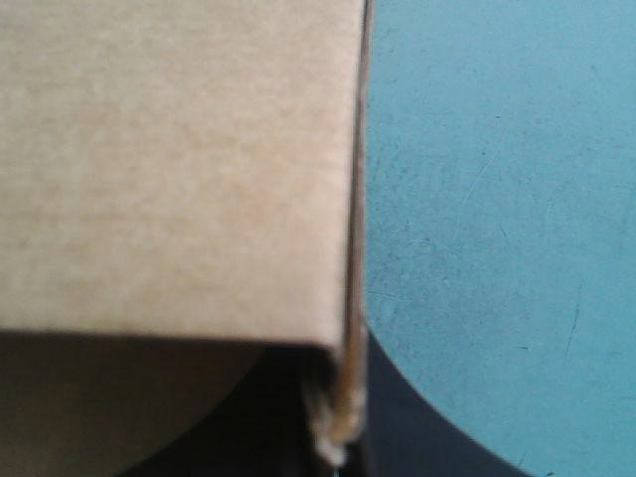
Determine the distance from point x=275, y=368 to point x=444, y=451.
(A) 2 centimetres
(B) 3 centimetres
=> (B) 3 centimetres
How far off is point x=267, y=427 from whoever took this picture?
(A) 7 centimetres
(B) 13 centimetres
(C) 24 centimetres
=> (A) 7 centimetres
Need to know the nearer one: point x=444, y=451 or point x=275, y=368.
(A) point x=444, y=451
(B) point x=275, y=368
=> (A) point x=444, y=451
What's the depth of point x=375, y=433 in this frame?
(A) 22 centimetres
(B) 12 centimetres
(C) 7 centimetres
(D) 37 centimetres
=> (C) 7 centimetres
Give the depth of point x=466, y=442 relative to the camera.
(A) 1 centimetre
(B) 2 centimetres
(C) 7 centimetres
(D) 3 centimetres
=> (C) 7 centimetres
Straight-line distance, point x=375, y=433 to point x=235, y=436? Measure in centimeters. Roughly is fine.
=> 2 centimetres
Compute the depth of point x=235, y=436 in camera coordinates.
(A) 7 centimetres
(B) 4 centimetres
=> (A) 7 centimetres
how far is point x=466, y=442 from point x=267, y=427 in real life
(A) 3 centimetres
(B) 12 centimetres
(C) 6 centimetres
=> (A) 3 centimetres
